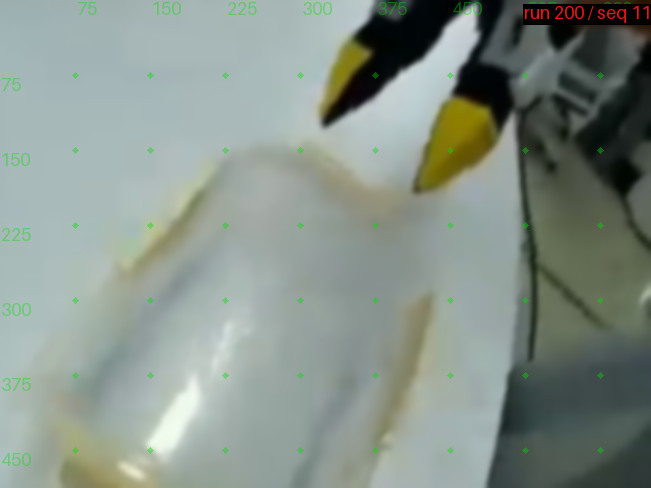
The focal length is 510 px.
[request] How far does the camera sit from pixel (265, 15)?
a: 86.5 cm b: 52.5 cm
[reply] b
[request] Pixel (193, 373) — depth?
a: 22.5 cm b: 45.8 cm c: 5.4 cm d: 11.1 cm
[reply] a
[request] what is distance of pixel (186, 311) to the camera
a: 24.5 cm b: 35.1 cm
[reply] a
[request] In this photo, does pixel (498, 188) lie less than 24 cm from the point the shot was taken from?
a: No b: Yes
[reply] a
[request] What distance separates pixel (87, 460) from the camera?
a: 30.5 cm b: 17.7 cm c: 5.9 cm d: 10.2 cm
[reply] b
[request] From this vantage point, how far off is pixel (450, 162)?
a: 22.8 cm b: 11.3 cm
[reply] a
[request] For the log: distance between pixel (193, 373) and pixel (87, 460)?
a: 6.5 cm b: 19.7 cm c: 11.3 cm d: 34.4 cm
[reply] a
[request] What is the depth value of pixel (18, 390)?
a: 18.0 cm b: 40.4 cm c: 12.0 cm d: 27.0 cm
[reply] a
